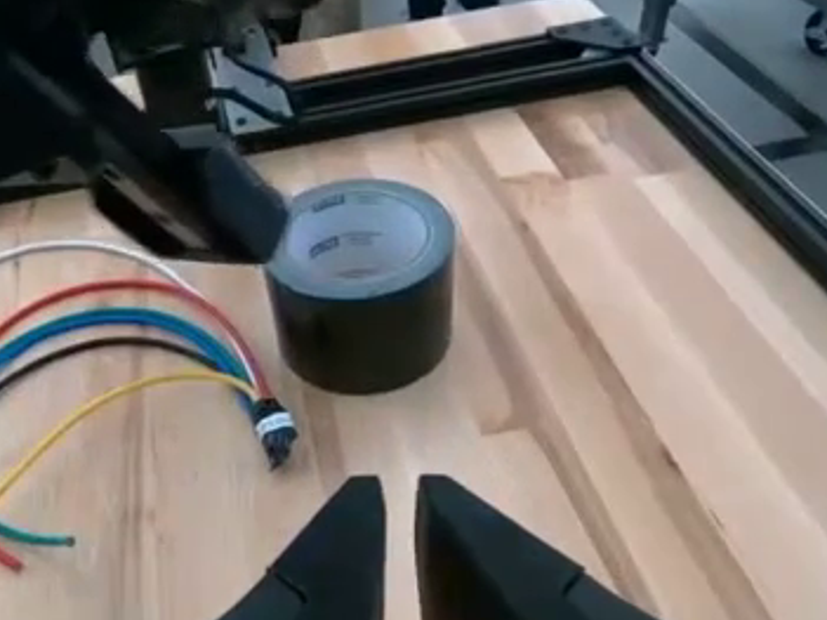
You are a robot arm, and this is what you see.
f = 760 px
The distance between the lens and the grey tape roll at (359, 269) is 16 inches.
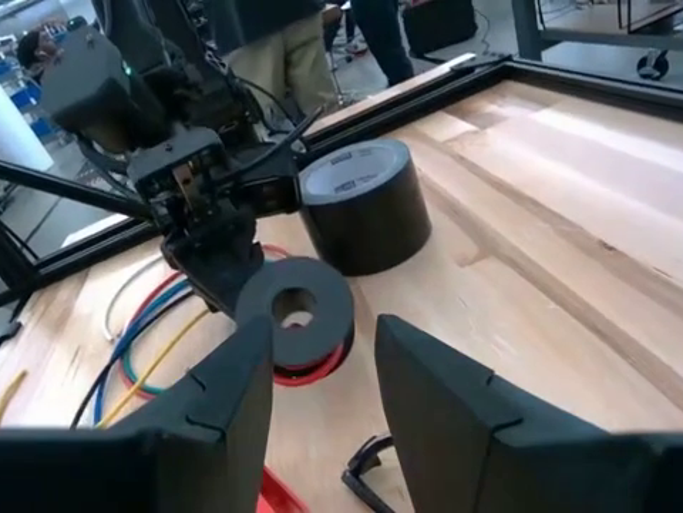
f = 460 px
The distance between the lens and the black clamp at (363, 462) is 9 inches.
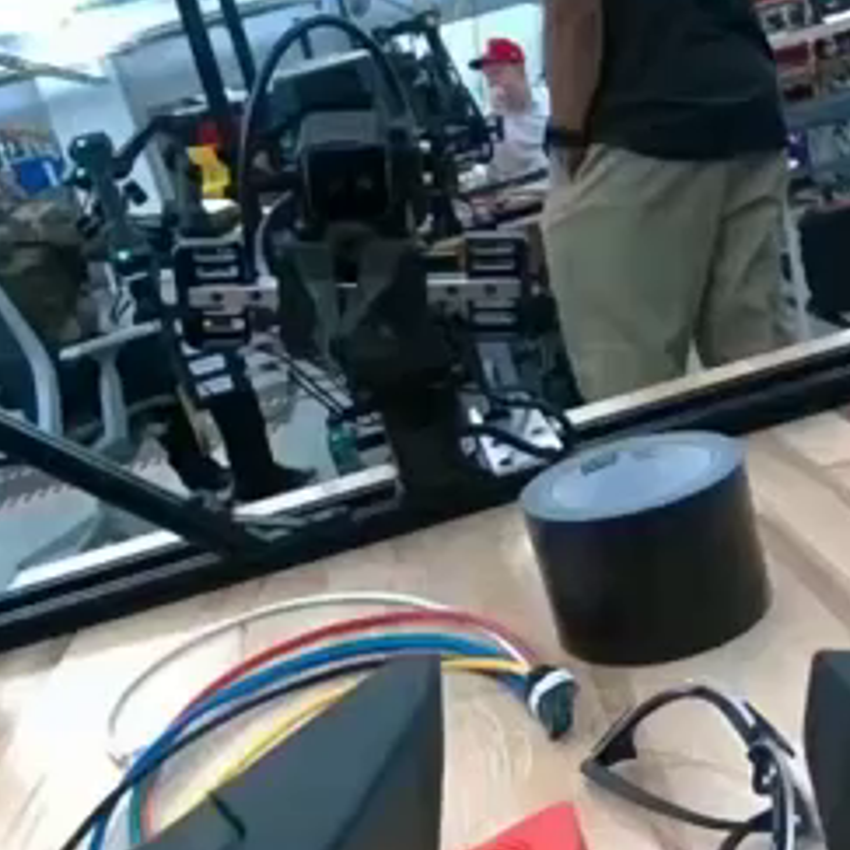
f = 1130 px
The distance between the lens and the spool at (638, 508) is 19 inches.
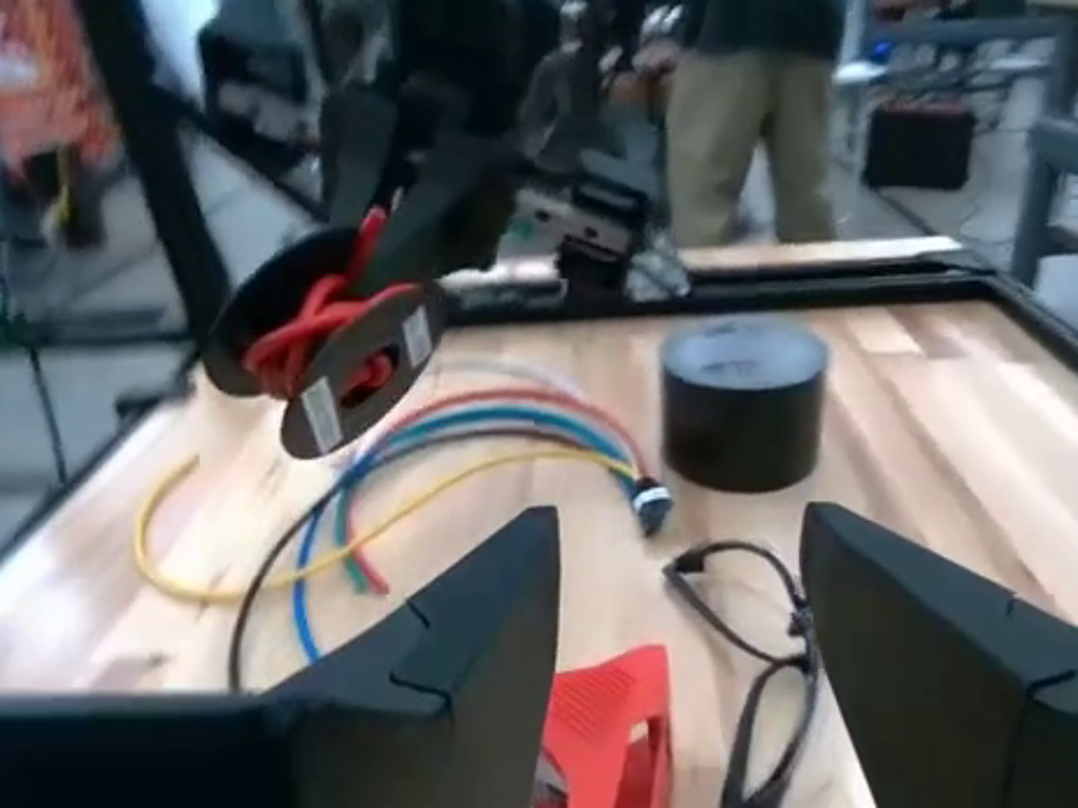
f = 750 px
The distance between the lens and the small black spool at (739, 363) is 18 inches.
